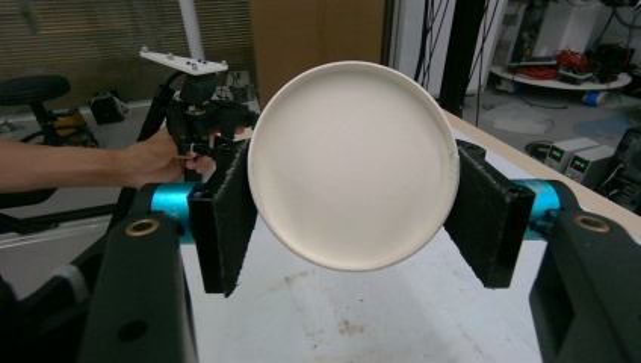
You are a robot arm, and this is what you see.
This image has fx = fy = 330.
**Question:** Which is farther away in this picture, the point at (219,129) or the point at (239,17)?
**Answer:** The point at (239,17).

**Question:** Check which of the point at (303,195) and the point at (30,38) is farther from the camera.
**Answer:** The farther one is the point at (30,38).

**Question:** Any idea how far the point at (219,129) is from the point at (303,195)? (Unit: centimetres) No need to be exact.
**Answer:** About 37 centimetres apart.

